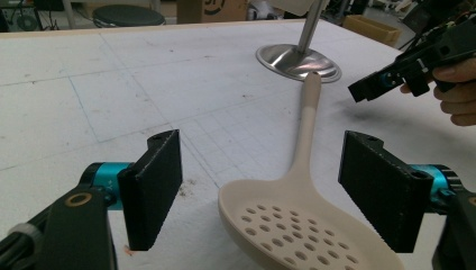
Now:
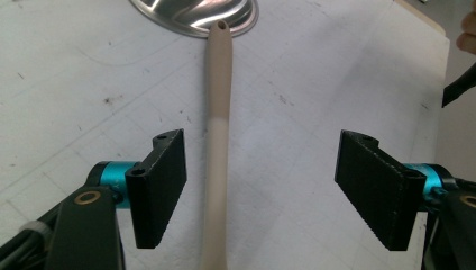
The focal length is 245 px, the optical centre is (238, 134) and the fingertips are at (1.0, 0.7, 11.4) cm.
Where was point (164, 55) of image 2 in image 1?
[277, 84]
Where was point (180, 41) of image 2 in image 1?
[287, 80]
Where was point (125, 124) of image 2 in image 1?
[253, 106]
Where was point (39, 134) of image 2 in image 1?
[210, 101]
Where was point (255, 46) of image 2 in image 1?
[337, 89]
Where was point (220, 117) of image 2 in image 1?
[310, 107]
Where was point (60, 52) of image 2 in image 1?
[222, 75]
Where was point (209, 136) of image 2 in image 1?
[302, 118]
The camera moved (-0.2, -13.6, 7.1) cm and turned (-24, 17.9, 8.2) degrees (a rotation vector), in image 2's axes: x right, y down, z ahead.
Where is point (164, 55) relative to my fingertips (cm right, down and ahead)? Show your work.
Match in image 1: (277, 84)
Lens distortion: small
Corrected for the turn = (277, 84) rotated by (24, -17.9, -8.2) degrees = (181, -42)
Parallax in y = -42 - 55 = -97 px
Pixels from centre = -42 - 134 = -176 px
Depth = (focal length · move down - pixels from centre · move ahead) / parallax = (245 · (-13.6) - (-176) · 7.1) / (-97) = (-3332 - (-1249.6)) / (-97) = -2082.4 / (-97) = 21.5 cm
Right of the camera = (x - centre x) · depth / focal length = (164 - 238) · 21.5 / 245 = -6.5 cm
Down from the camera = (y - centre y) · depth / focal length = (55 - 134) · 21.5 / 245 = -6.9 cm
Offset = (right, down, depth) - fingertips = (-6.5, -6.9, 21.5) - (1.0, 0.7, 11.4) = (-7.5, -7.6, 10.1) cm
Would closing now pinch that exact spot? no
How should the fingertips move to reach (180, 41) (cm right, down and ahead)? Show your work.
Match in image 1: (287, 80)
Lens distortion: small
Corrected for the turn = (287, 80) rotated by (24, -17.9, -8.2) degrees = (192, -48)
Parallax in y = -48 - 41 = -89 px
Pixels from centre = -48 - 134 = -182 px
Depth = (focal length · move down - pixels from centre · move ahead) / parallax = (245 · (-13.6) - (-182) · 7.1) / (-89) = (-3332 - (-1292.2)) / (-89) = -2039.8 / (-89) = 22.9 cm
Right of the camera = (x - centre x) · depth / focal length = (180 - 238) · 22.9 / 245 = -5.4 cm
Down from the camera = (y - centre y) · depth / focal length = (41 - 134) · 22.9 / 245 = -8.7 cm
Offset = (right, down, depth) - fingertips = (-5.4, -8.7, 22.9) - (1.0, 0.7, 11.4) = (-6.4, -9.4, 11.5) cm
Would closing now pinch that exact spot? no
